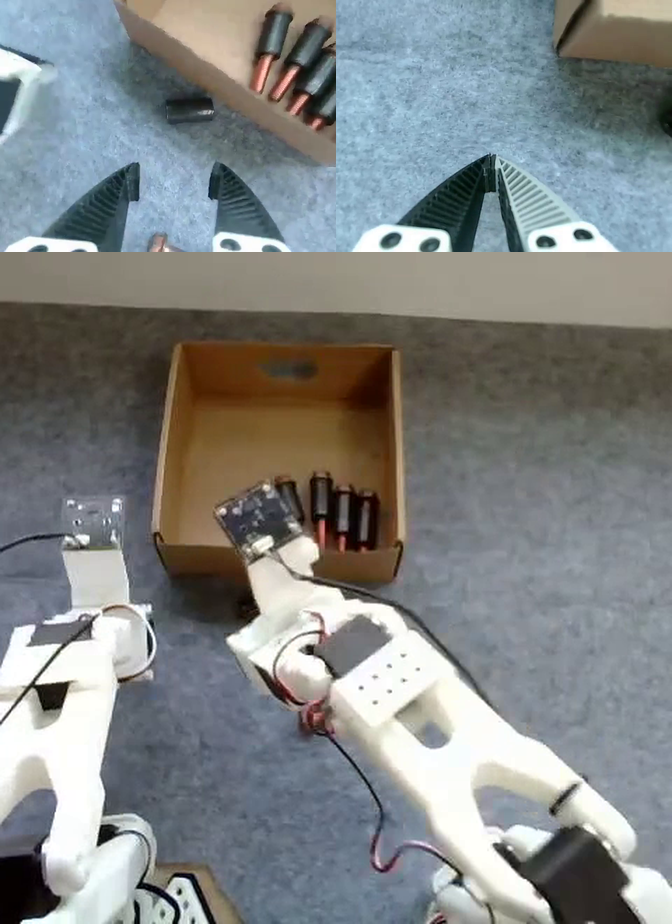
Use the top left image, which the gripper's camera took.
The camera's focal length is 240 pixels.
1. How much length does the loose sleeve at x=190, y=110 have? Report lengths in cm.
Around 3.7 cm long.
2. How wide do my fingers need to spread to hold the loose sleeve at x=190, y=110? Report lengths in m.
Around 0.020 m across.
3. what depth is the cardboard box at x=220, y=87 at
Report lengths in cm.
It's roughly 16.5 cm from the lens.
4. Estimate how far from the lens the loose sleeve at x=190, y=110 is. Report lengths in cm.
About 18.3 cm.
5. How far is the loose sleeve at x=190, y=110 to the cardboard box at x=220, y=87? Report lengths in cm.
That's roughly 3.1 cm.
